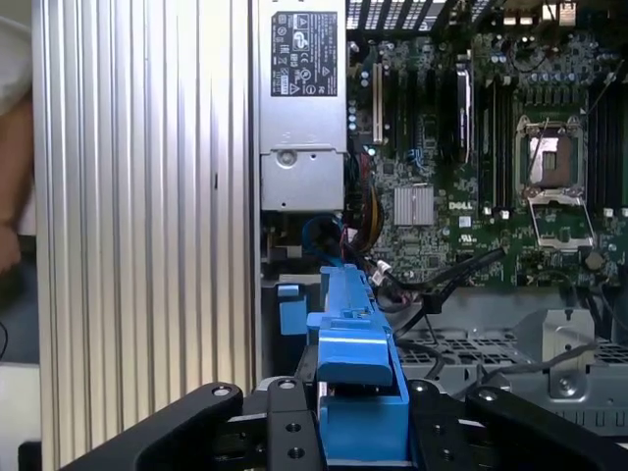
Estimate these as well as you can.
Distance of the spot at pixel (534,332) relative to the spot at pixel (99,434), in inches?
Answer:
Approximately 20.0 in
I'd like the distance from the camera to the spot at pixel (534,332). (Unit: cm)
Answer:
Approximately 37.3 cm
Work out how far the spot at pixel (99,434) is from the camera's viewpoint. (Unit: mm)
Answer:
Approximately 469 mm
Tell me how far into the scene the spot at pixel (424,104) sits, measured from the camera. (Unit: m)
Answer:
Approximately 0.430 m
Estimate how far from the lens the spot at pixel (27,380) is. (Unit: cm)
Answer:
Approximately 60.1 cm
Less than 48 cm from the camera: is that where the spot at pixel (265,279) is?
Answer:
Yes
